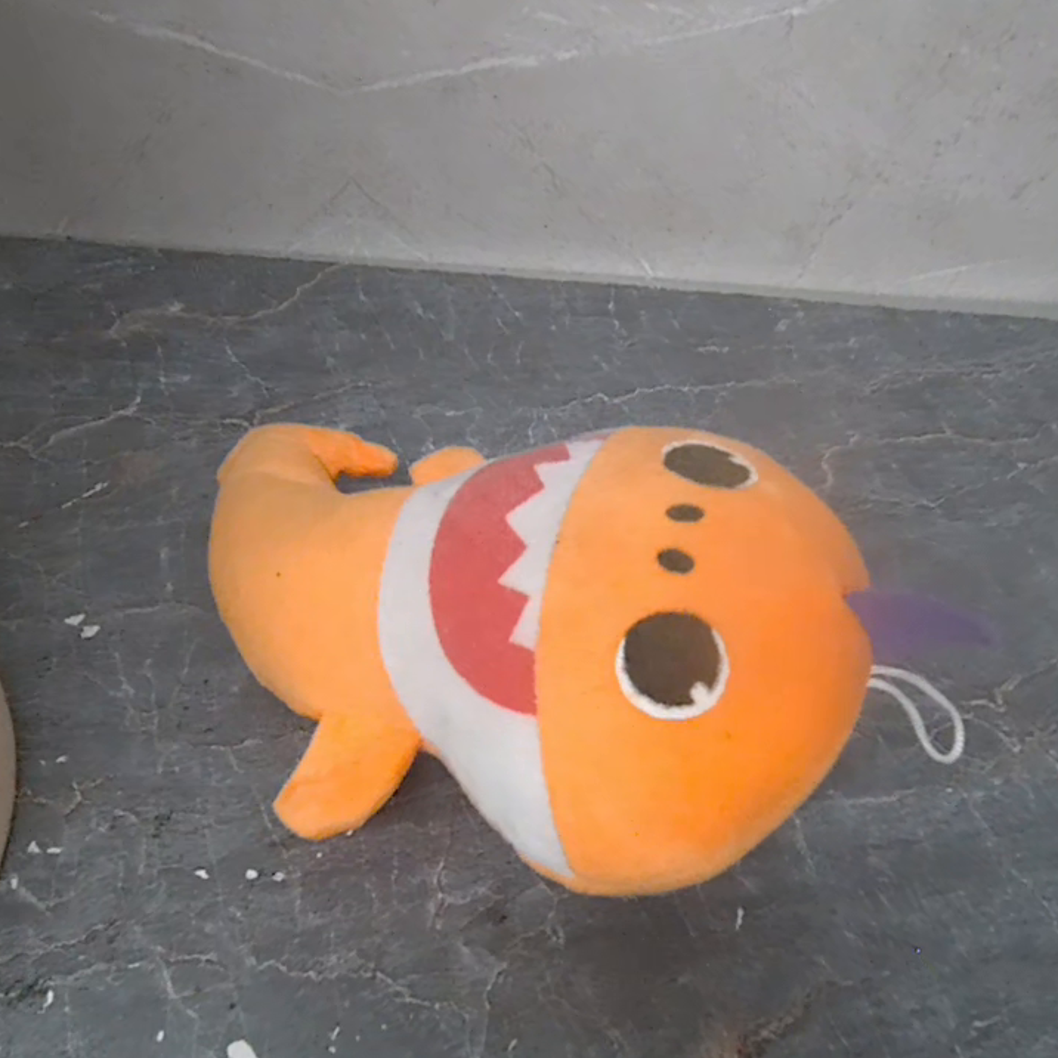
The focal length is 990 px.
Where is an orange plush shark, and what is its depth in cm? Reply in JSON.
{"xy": [575, 618], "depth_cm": 22.0}
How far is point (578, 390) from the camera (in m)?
0.41
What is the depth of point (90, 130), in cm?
44.6
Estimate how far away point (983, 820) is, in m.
0.30
